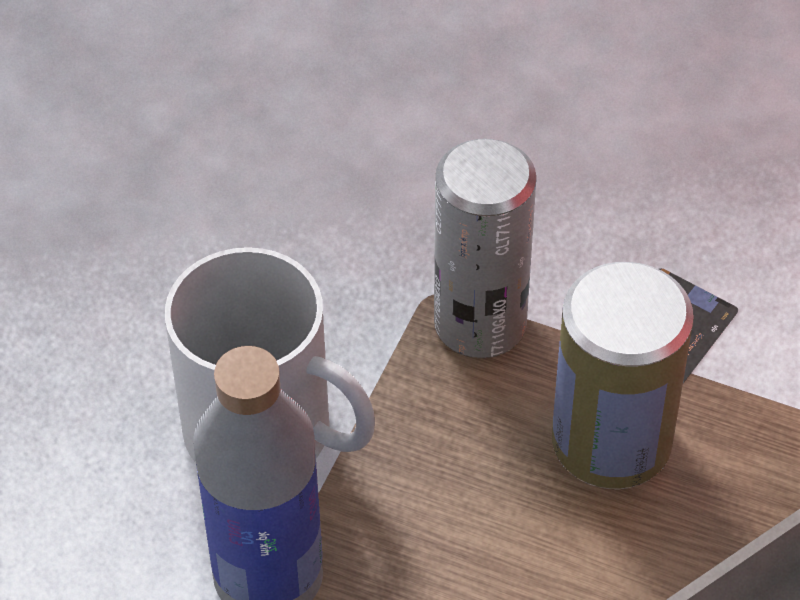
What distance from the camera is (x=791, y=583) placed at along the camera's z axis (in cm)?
113.2

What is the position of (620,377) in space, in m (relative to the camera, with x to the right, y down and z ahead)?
(0.111, 0.039, 1.086)

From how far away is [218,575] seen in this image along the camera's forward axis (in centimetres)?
111.0

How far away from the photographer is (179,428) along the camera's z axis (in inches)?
47.17

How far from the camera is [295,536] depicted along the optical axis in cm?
107.0

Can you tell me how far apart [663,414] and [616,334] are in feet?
0.213

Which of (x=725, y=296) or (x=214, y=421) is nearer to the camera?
(x=214, y=421)

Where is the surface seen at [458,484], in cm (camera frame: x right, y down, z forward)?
(3.2, 10.0, 117.4)

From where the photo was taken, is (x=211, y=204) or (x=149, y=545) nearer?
(x=149, y=545)

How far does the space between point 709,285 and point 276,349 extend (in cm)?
25.6

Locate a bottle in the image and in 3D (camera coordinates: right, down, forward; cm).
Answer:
(258, 484), at (-6.7, 8.7, 102.3)

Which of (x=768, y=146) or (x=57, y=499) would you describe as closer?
(x=57, y=499)

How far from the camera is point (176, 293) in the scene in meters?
1.125

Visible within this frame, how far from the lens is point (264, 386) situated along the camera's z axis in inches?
39.12

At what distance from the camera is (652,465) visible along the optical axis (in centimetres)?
115.9

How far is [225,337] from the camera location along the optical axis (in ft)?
3.911

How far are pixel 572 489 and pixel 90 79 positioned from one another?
16.53 inches

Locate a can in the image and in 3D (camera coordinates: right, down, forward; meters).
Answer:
(483, 246), at (0.044, -0.028, 1.141)

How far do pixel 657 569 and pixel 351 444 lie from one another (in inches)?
6.86
